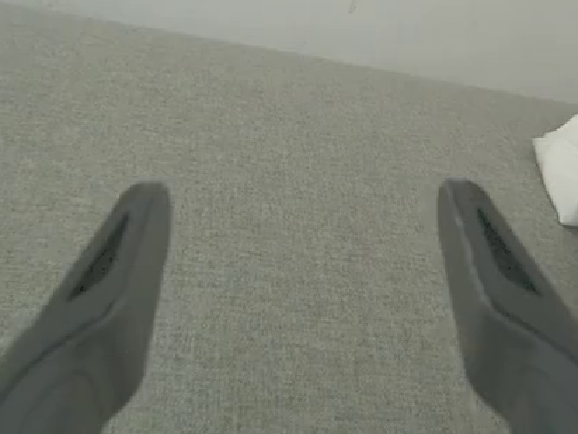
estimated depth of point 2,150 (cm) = 27.6
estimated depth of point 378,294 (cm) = 25.4
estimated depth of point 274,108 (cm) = 34.6
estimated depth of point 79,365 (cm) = 7.7
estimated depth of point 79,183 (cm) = 26.9
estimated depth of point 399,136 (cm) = 35.0
